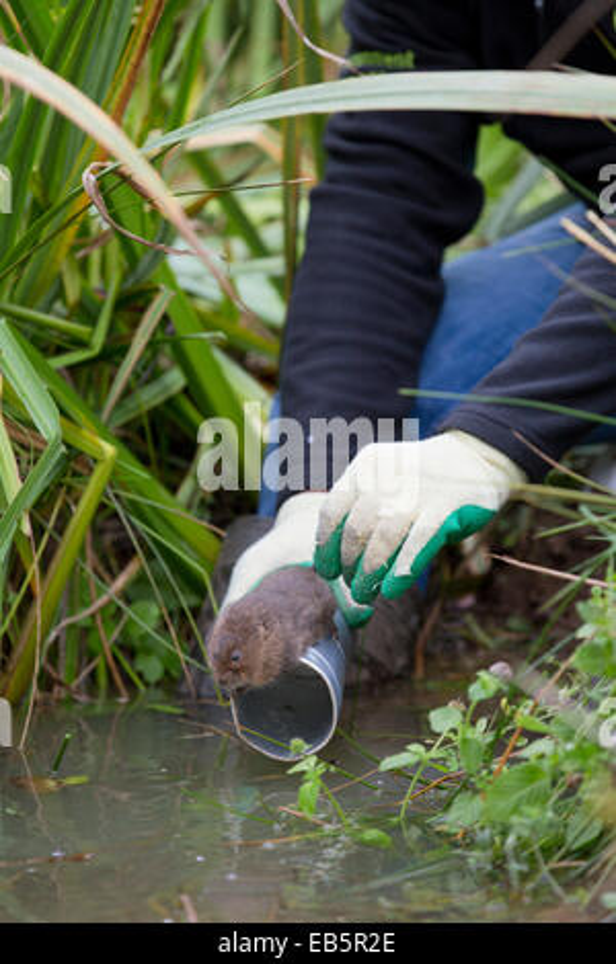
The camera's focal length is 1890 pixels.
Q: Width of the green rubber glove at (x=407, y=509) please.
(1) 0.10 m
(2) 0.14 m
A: (1) 0.10 m
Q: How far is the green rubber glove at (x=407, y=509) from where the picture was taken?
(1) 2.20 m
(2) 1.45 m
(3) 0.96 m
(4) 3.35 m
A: (2) 1.45 m
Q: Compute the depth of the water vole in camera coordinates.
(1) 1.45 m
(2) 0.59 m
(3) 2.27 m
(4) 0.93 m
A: (1) 1.45 m
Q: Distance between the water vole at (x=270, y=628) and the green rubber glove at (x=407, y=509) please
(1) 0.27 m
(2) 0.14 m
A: (2) 0.14 m
